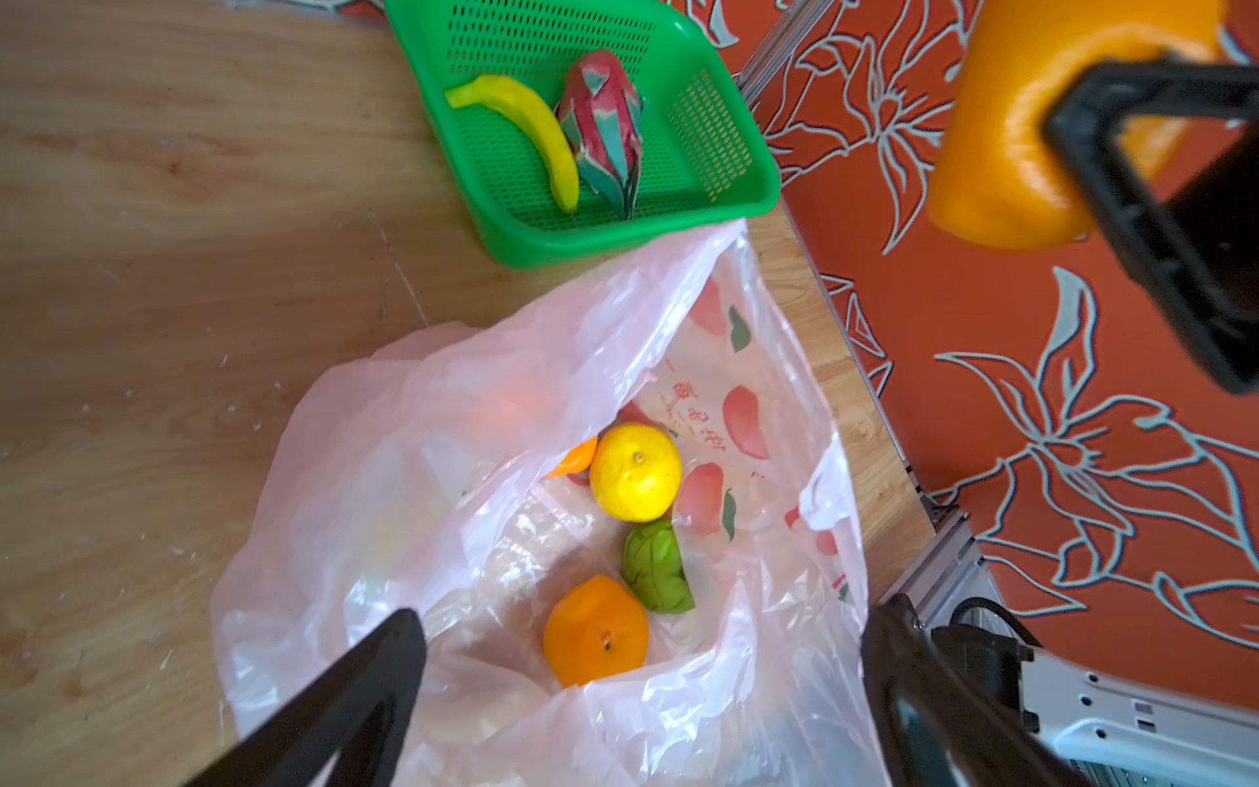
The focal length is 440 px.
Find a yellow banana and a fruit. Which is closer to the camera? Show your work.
Yellow banana: pixel (492, 91), depth ≈ 44.2 cm
Fruit: pixel (597, 635), depth ≈ 30.5 cm
Depths: 30.5 < 44.2
Closer to the camera: fruit
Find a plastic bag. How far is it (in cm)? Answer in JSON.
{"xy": [758, 681], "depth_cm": 26.7}
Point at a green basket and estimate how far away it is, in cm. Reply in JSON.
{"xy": [710, 173], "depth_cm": 56.4}
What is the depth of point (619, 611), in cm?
31.8
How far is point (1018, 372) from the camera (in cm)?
57.4
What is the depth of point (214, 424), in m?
0.279
